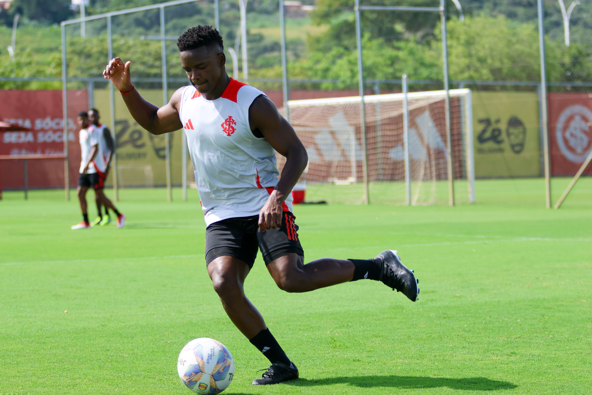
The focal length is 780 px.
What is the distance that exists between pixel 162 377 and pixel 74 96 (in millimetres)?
32433

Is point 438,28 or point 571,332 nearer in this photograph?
point 571,332

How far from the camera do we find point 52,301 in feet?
22.4

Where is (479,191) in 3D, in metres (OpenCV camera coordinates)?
(6.55, -0.20, 27.92)

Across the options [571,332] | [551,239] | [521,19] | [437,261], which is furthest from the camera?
[521,19]

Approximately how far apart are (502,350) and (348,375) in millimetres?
1102

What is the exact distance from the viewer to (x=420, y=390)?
3.99 metres

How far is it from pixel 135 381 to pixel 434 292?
352 centimetres

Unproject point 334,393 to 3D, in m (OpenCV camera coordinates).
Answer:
(0.19, 0.99, 3.95)

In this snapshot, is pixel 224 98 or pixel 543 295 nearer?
pixel 224 98

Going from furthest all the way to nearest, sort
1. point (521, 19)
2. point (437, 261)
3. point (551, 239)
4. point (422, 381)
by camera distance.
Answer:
point (521, 19) → point (551, 239) → point (437, 261) → point (422, 381)

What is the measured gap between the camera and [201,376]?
13.2ft

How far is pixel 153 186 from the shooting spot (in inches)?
1414

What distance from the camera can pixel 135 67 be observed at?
32750 millimetres

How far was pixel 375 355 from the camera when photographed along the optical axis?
15.7 feet

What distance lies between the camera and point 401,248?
34.4 ft

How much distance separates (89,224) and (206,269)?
29.3ft

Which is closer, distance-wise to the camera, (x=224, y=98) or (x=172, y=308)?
(x=224, y=98)

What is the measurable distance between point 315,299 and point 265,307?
0.60 metres

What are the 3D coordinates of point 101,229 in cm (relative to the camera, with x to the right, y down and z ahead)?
(-364, 60, 1470)

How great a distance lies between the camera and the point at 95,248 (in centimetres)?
1116

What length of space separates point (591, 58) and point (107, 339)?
2290cm

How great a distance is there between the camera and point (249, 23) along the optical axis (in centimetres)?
3145
